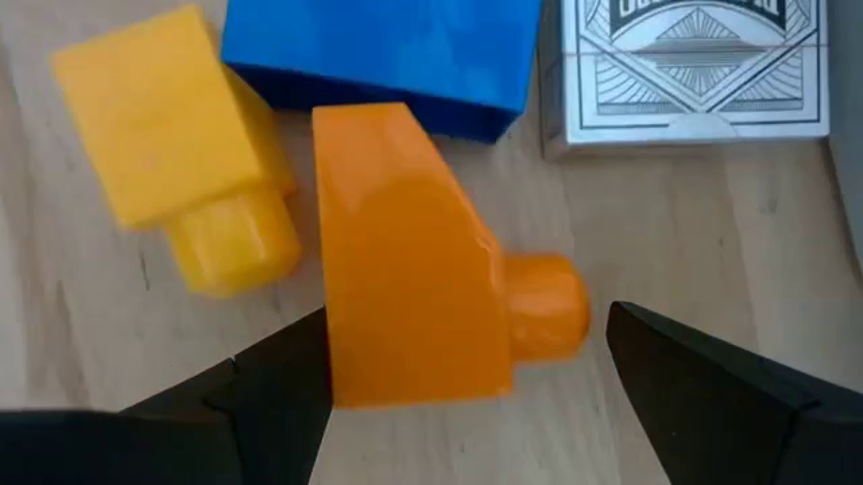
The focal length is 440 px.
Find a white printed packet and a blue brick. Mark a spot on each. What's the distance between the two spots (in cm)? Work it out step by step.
White printed packet: at (688, 68), depth ≈ 10.4 cm
Blue brick: at (384, 55), depth ≈ 8.9 cm
Gap across the image ≈ 7.1 cm
Depth gap = 10.4 - 8.9 = 1.5 cm
Total distance = √(gap across the image² + depth gap²) = √(7.1² + 1.5²) = 7.3 cm
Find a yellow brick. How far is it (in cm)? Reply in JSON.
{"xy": [177, 140], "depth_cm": 8.8}
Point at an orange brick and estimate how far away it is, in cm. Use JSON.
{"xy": [406, 256], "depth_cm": 8.5}
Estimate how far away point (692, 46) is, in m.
0.104
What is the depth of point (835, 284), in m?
0.125
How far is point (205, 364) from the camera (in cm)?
11.8
